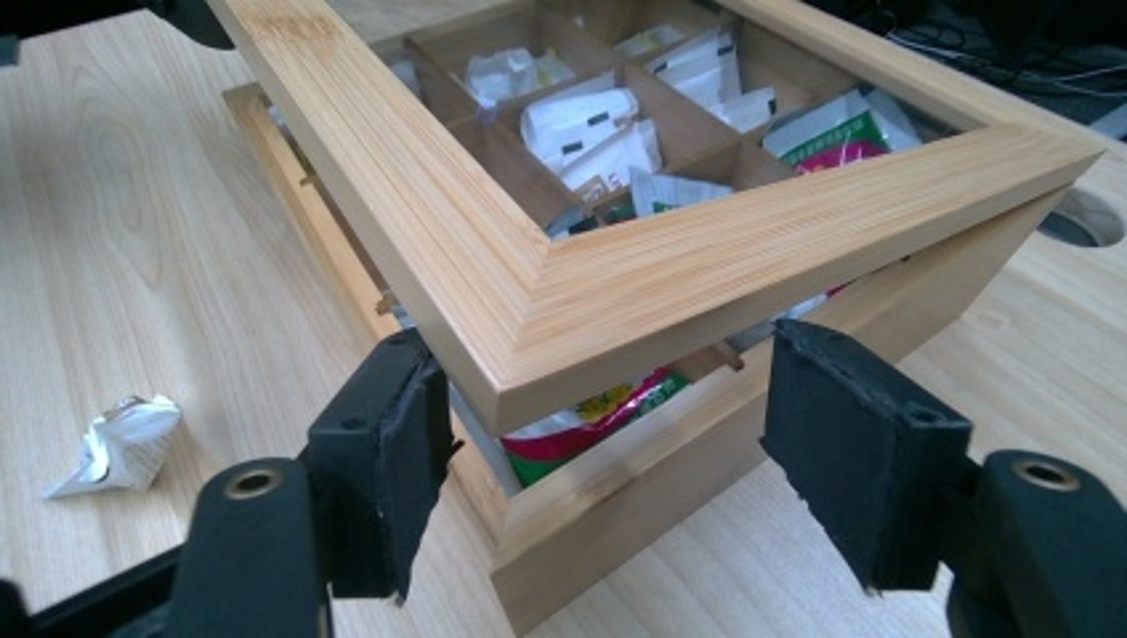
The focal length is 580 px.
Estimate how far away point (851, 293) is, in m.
0.167
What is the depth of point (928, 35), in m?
1.706
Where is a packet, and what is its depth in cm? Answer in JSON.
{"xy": [546, 445], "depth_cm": 16.3}
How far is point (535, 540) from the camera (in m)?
0.124
